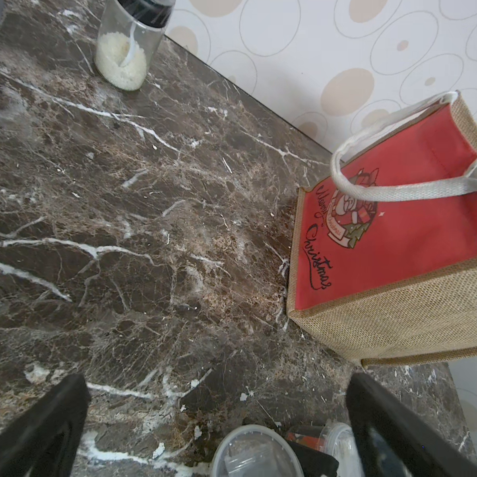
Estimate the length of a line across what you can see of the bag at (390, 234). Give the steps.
Actual span ~ 29.3 cm
Opposite edges: (340, 146), (461, 357)
Span in the image = sqrt((461 - 340)**2 + (357 - 146)**2) = 243 px
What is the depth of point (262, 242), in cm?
39.9
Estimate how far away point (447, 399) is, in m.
0.554
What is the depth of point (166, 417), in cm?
24.3
